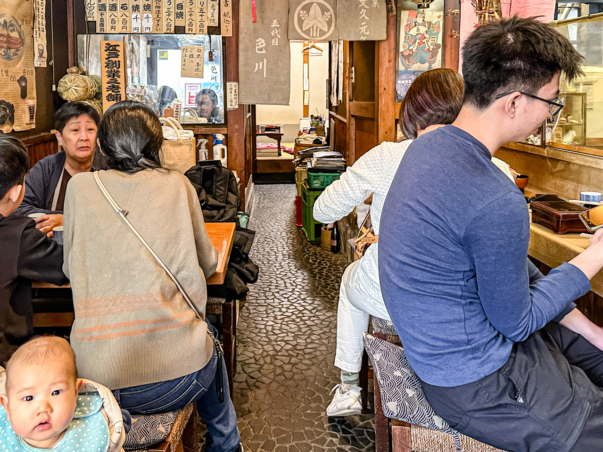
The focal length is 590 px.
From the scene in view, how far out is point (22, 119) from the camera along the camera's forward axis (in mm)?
4810

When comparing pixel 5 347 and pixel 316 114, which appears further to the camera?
pixel 316 114

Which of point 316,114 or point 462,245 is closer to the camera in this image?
point 462,245

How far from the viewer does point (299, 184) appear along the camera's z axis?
26.2 ft

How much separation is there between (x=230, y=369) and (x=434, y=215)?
1.99m

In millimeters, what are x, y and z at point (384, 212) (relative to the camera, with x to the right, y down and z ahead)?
(274, -43, 1927)

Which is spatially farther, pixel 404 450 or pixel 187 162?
pixel 187 162

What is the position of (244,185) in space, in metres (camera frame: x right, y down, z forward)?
(-0.66, -0.47, 6.93)

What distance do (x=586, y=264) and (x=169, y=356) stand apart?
1.46 m

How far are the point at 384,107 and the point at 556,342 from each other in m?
4.39

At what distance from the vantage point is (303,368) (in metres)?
3.96

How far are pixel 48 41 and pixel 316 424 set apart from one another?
4.14m

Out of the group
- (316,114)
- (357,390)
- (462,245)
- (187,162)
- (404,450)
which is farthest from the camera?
(316,114)

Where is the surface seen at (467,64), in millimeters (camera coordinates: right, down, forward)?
(509, -494, 1779)

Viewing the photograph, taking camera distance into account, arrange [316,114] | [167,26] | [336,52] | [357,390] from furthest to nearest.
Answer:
[316,114] → [336,52] → [167,26] → [357,390]

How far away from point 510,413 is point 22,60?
4.54 metres

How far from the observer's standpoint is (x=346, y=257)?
6.66 metres

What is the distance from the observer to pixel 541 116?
5.79ft

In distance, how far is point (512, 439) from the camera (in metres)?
1.80

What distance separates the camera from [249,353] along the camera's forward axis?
4.21m

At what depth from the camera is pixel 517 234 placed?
1631mm

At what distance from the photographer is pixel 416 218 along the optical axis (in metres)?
1.73

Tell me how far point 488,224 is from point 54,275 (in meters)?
1.70
